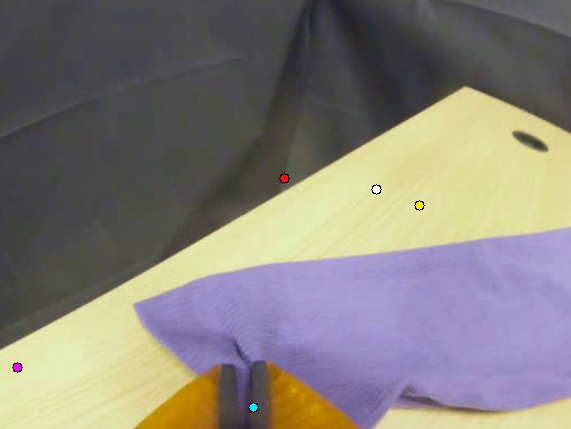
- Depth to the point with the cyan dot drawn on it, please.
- 4.0 in
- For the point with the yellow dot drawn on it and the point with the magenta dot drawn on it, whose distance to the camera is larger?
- the point with the yellow dot drawn on it
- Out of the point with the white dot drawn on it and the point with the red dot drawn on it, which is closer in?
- the point with the white dot drawn on it
